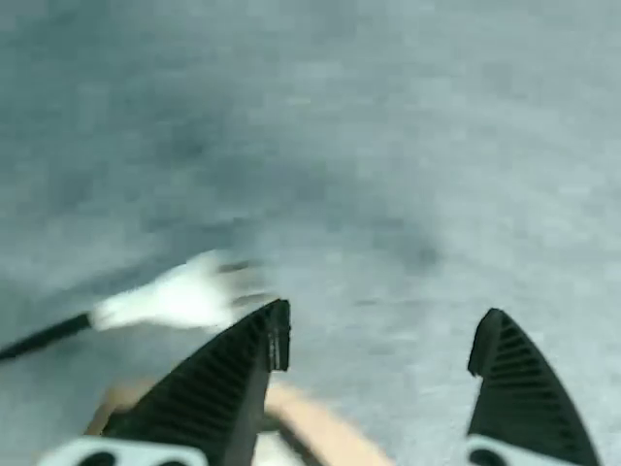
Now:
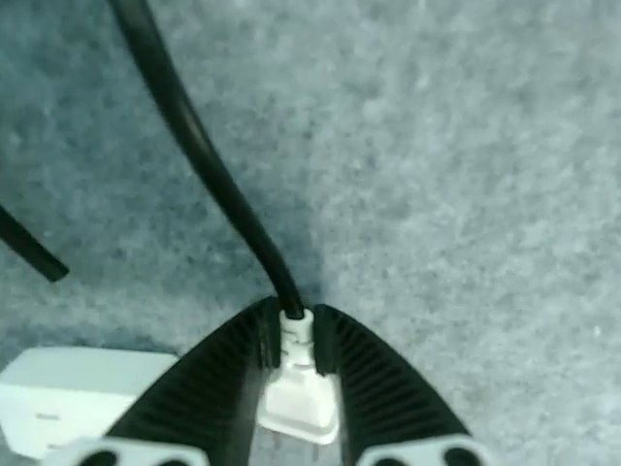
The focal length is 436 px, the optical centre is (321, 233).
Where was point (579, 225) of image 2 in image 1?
out of view
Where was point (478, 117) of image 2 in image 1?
out of view
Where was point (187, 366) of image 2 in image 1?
on the gripper
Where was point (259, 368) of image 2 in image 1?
on the gripper
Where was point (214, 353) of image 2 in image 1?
on the gripper
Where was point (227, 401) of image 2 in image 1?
on the gripper
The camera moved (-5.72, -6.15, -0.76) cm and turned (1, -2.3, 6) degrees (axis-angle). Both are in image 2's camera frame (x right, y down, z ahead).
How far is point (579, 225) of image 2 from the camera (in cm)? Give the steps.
Match in image 1: out of view, so can't triangulate
Estimated depth ≈ 10.7 cm
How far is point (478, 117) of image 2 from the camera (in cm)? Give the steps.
Match in image 1: out of view, so can't triangulate
Estimated depth ≈ 9.6 cm
